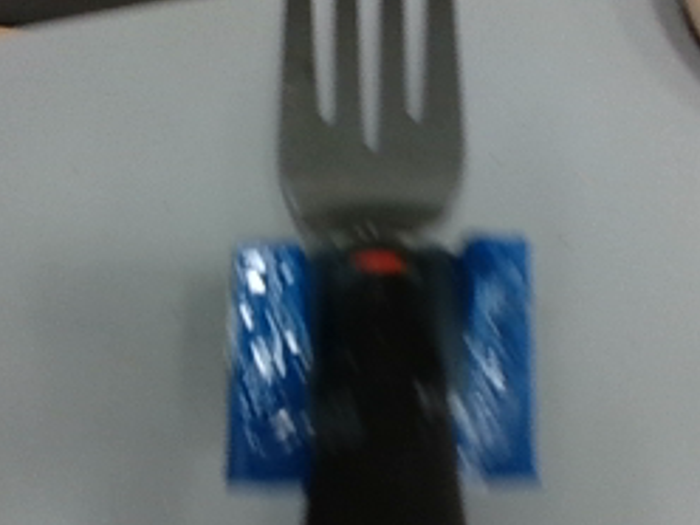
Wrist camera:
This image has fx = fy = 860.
Question: The surface at (x=596, y=517) is how far from the camera? Reply in plain English.
Answer: Looks like 17.1 centimetres.

Question: Tell me how far it is between the surface at (x=7, y=261) and the surface at (x=18, y=266). Reply in plain English.
Answer: I'd say 0.3 centimetres.

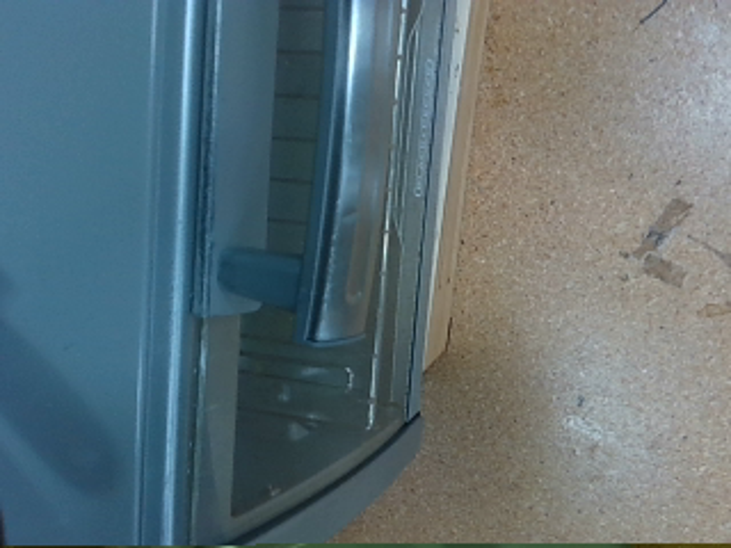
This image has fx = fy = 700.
Question: The surface at (x=37, y=55) is how far from the camera? Reply in plain English.
Answer: Looks like 20.2 centimetres.

Question: Tell me how far it is between the surface at (x=37, y=55) and the surface at (x=3, y=94). Reply in plain English.
Answer: I'd say 1.6 centimetres.

